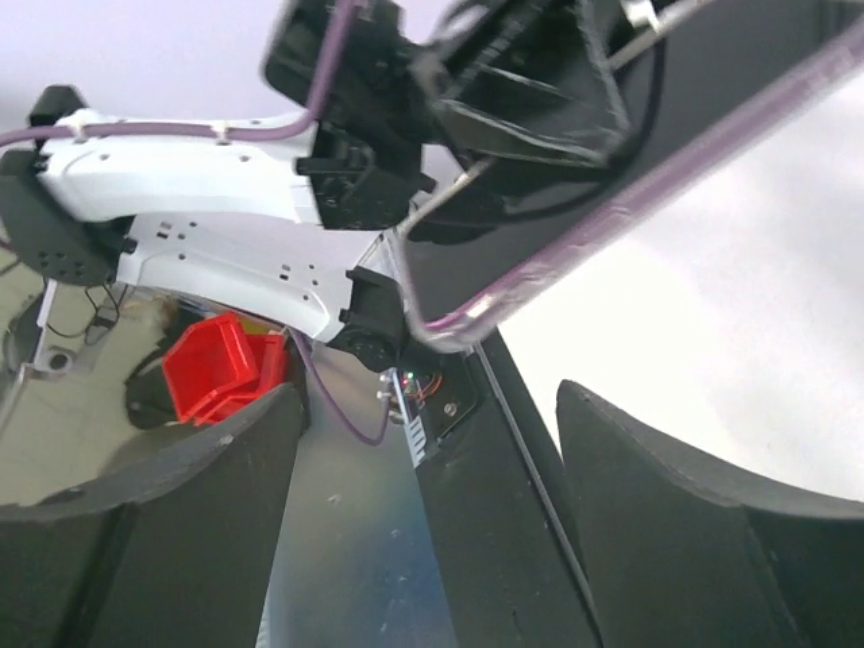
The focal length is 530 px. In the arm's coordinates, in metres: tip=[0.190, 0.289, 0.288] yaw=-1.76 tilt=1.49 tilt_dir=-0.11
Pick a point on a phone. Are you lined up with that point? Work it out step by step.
Phone: pixel (739, 68)
Where the gripper would land if it went straight down: (786, 530)
Offset right in the picture ≈ 0.097 m (as if seen from straight overhead; perspective puts the point's pixel left of the landing spot)
Offset up in the picture ≈ 0.069 m
Picture right, in the arm's axes = (cos(yaw), sin(yaw)) = (cos(-1.76), sin(-1.76)) = (-0.188, -0.982)
Picture up, in the arm's axes = (-sin(yaw), cos(yaw)) = (0.982, -0.188)
Move = offset right * picture right + offset up * picture up = 0.097 * (-0.188, -0.982) + 0.069 * (0.982, -0.188) = (0.050, -0.108) m
Goal = tip + move = (0.190, 0.289) + (0.050, -0.108) = (0.240, 0.181) m
Length of the move = sqrt(0.050^2 + (-0.108)^2) = 0.119 m
Lined up (within 0.02 m)? 0.119 >= 0.02, so no
